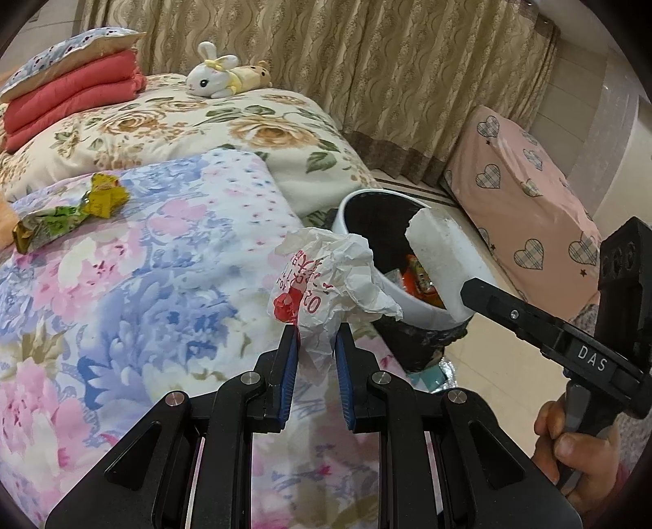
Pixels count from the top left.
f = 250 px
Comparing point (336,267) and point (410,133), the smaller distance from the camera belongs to point (336,267).
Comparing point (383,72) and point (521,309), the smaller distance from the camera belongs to point (521,309).
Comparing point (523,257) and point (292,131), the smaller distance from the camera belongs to point (292,131).
